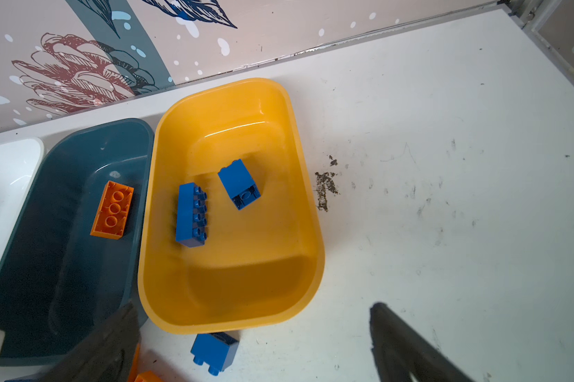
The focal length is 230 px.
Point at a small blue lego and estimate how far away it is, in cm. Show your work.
Location: (240, 185)
Endpoints: (227, 191), (251, 177)
Size in pixels = sqrt((251 - 227)^2 + (191 - 177)^2) = 28 px
Real size: about 3.1 cm
Depth = focal length * real size / size in pixels = 230 * 3.1 / 28 = 25.5 cm
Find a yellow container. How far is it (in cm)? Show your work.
Location: (242, 282)
Endpoints: (196, 94), (242, 328)
Size in pixels = sqrt((242 - 196)^2 + (328 - 94)^2) = 238 px
Real size: about 24.6 cm
Depth = focal length * real size / size in pixels = 230 * 24.6 / 238 = 23.8 cm
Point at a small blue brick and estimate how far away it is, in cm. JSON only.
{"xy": [191, 208], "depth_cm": 26.1}
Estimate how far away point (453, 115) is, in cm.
27.4
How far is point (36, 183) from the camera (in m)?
0.290
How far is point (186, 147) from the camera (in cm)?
32.4
